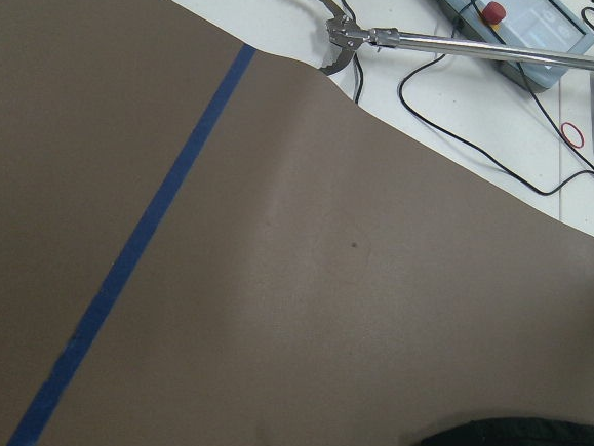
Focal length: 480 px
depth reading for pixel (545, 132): 649 millimetres
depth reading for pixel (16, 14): 288 millimetres
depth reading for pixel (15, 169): 248 millimetres
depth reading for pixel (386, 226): 330 millimetres
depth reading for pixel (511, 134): 617 millimetres
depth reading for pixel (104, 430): 212 millimetres
